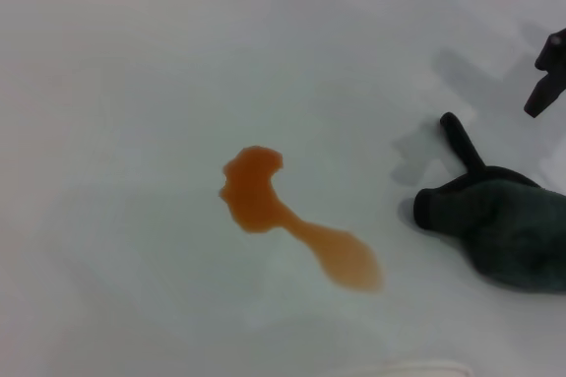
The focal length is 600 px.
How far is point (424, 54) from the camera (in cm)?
44.7
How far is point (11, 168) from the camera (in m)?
0.25
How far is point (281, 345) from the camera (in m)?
0.25
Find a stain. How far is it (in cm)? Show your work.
Pixel: (347, 261)
Edges: (232, 160), (353, 288)
Apparent size = √((353 − 232)² + (288 − 160)²) = 176 px
Physical size ≈ 8.8 cm
Depth = focal length × physical size / apparent size = 600 × 8.8 / 176 = 30.0 cm
